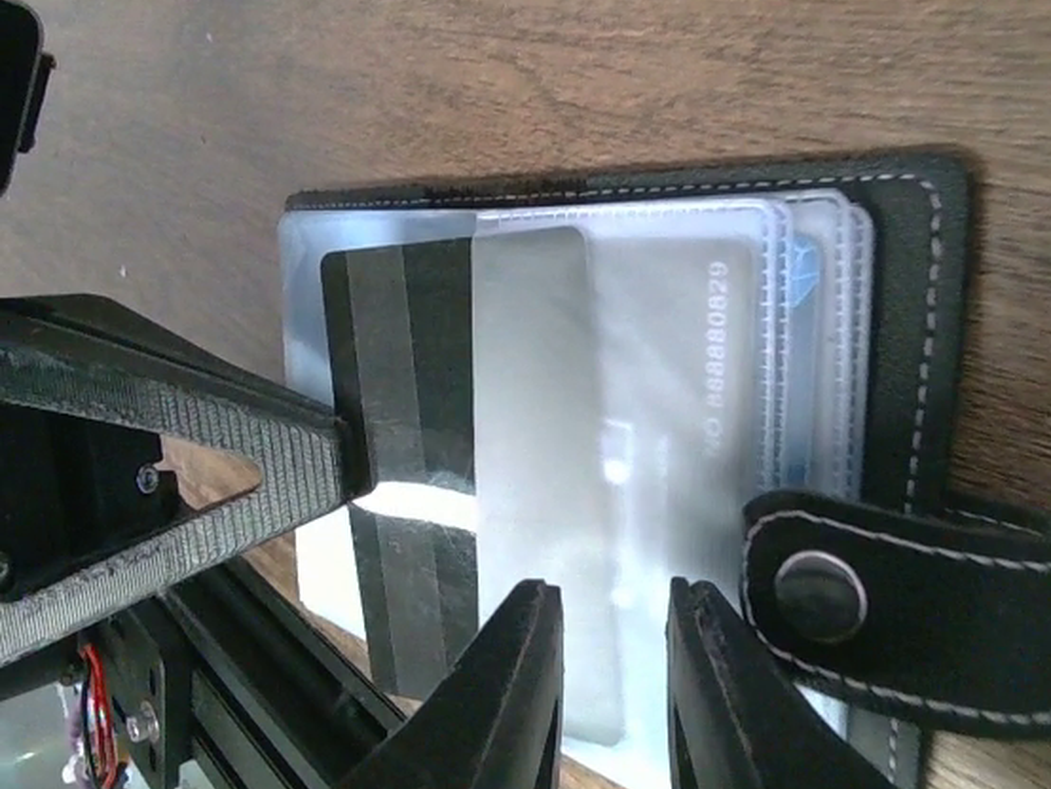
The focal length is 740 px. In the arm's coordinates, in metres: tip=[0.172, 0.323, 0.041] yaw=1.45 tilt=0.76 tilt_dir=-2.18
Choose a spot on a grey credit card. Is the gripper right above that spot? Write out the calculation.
Grey credit card: pixel (537, 395)
Going straight down, the gripper lands at: (689, 585)
Error right in the picture: about -0.026 m
Error up in the picture: about 0.025 m
Picture right, in the arm's axes = (cos(yaw), sin(yaw)) = (cos(1.45), sin(1.45)) = (0.121, 0.993)
Picture up, in the arm's axes = (-sin(yaw), cos(yaw)) = (-0.993, 0.121)
Move = error right * picture right + error up * picture up = -0.026 * (0.121, 0.993) + 0.025 * (-0.993, 0.121) = (-0.028, -0.023) m
New position = tip + move = (0.172, 0.323) + (-0.028, -0.023) = (0.144, 0.300) m
Length of the move = sqrt((-0.028)^2 + (-0.023)^2) = 0.036 m
Lined up (within 0.02 m)? 0.036 >= 0.02, so no
